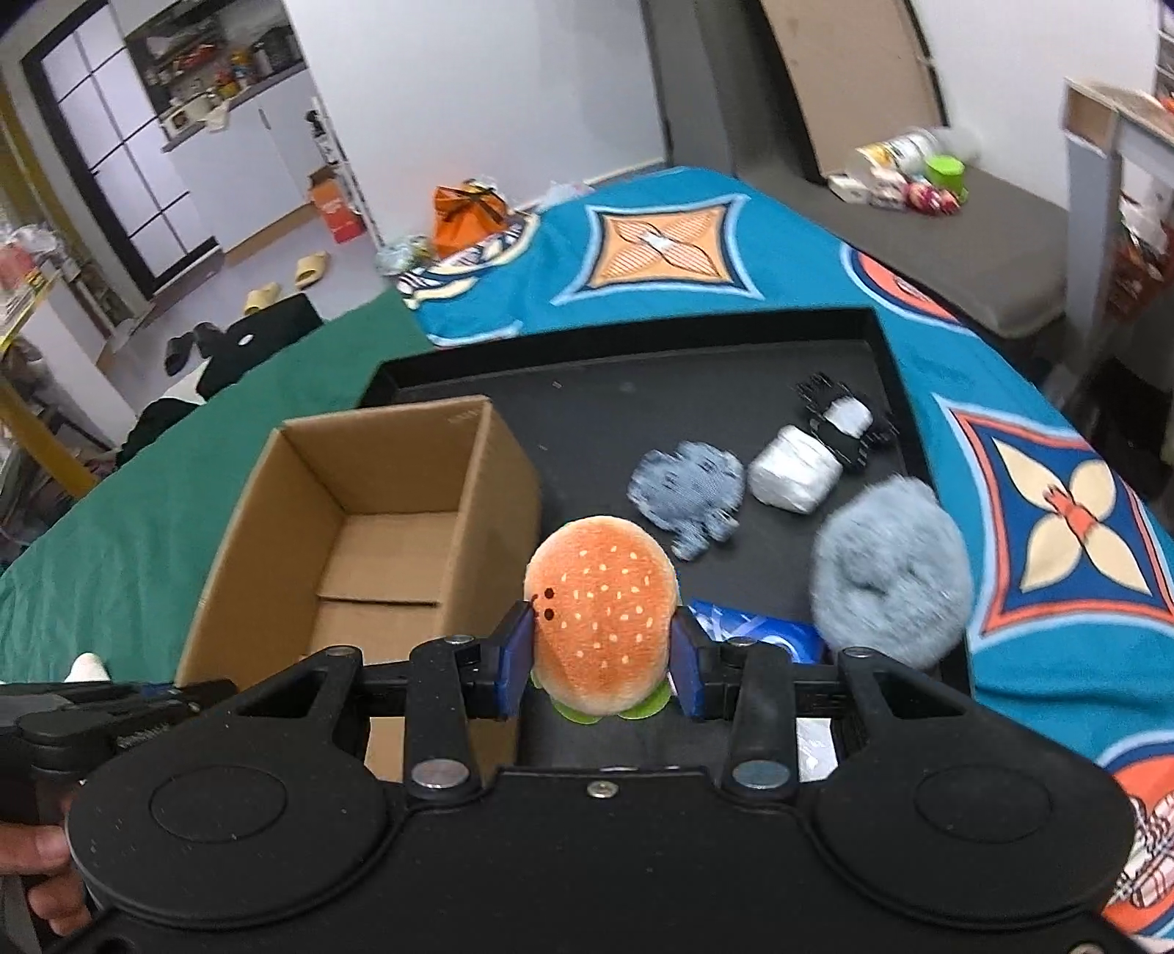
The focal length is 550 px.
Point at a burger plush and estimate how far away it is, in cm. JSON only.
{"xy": [601, 584], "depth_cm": 12.6}
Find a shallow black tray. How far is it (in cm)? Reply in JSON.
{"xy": [588, 398], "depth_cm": 39.5}
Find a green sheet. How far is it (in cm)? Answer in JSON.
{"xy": [136, 518], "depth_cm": 45.2}
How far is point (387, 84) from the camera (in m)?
1.042
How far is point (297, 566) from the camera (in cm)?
30.8
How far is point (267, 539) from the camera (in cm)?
28.4
